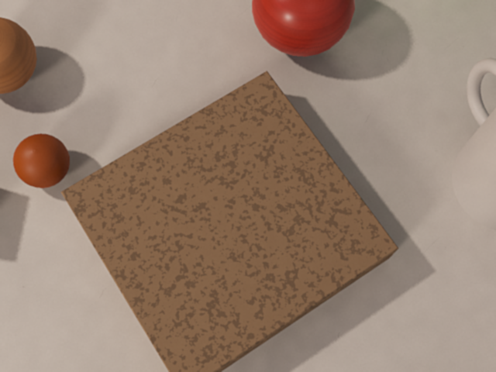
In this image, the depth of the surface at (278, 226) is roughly 47.0 centimetres.
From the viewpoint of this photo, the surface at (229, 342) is 44.5 centimetres away.
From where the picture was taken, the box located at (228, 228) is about 46.9 centimetres away.
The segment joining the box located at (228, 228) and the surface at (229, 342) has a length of 7.7 centimetres.
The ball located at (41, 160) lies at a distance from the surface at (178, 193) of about 9.9 centimetres.
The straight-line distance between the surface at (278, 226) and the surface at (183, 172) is 7.7 centimetres.
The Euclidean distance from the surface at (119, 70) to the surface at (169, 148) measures 9.8 centimetres.
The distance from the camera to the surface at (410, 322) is 48.4 centimetres.
